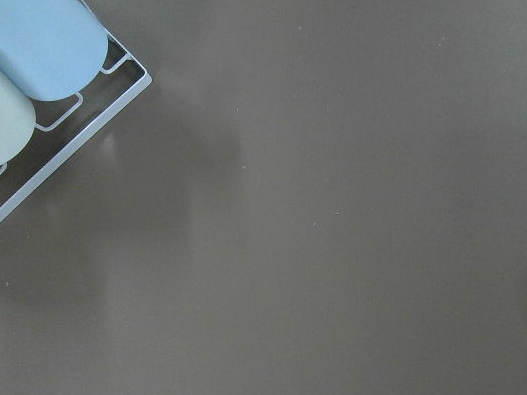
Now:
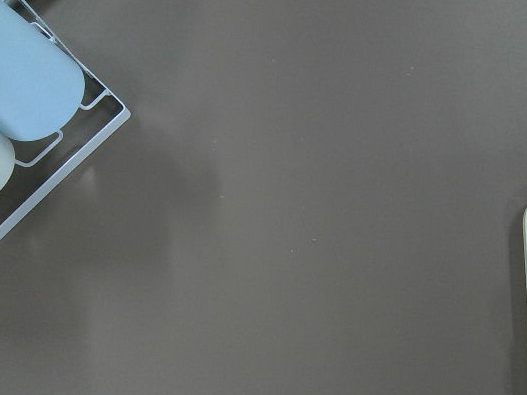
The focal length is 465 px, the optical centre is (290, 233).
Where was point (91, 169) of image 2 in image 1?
[110, 136]
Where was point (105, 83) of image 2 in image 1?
[126, 47]
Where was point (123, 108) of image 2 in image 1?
[144, 73]
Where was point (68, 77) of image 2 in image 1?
[90, 36]
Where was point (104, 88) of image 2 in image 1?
[125, 52]
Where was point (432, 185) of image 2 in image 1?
[461, 160]
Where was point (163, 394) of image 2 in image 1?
[180, 365]
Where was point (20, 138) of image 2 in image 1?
[40, 97]
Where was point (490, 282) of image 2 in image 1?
[518, 261]
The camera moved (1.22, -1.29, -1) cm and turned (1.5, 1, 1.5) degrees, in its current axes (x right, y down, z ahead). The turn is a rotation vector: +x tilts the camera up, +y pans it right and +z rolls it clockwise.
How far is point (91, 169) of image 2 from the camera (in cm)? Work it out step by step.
Same point in image 1: (110, 136)
Lens distortion: small
Without the rotation = (110, 136) rotated by (-1.5, -1, -1.5) degrees = (99, 153)
Disparity in y = 153 - 169 = -16 px
Pixels from centre = 153 - 233 = -80 px
Depth = (focal length * move down - pixels from centre * move ahead) / disparity = (465 * (-1.29) - (-80) * (-1)) / (-16) = (-599.85 - 80) / (-16) = -679.85 / (-16) = 42.5 cm
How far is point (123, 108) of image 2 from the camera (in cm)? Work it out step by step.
Same point in image 1: (144, 73)
Lens distortion: small
Without the rotation = (144, 73) rotated by (-1.5, -1, -1.5) degrees = (132, 90)
Disparity in y = 90 - 108 = -18 px
Pixels from centre = 90 - 233 = -143 px
Depth = (focal length * move down - pixels from centre * move ahead) / disparity = (465 * (-1.29) - (-143) * (-1)) / (-18) = (-599.85 - 143) / (-18) = -742.85 / (-18) = 41.3 cm
